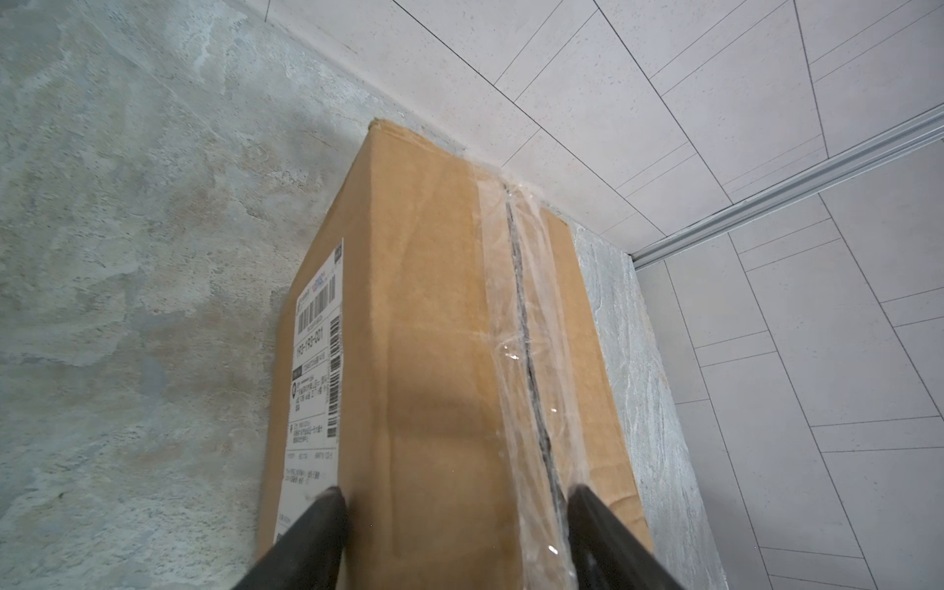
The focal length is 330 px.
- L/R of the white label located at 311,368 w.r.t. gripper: Left.
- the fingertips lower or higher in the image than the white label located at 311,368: Lower.
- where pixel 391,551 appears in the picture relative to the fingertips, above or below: Below.
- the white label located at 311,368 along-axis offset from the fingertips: 2 in.
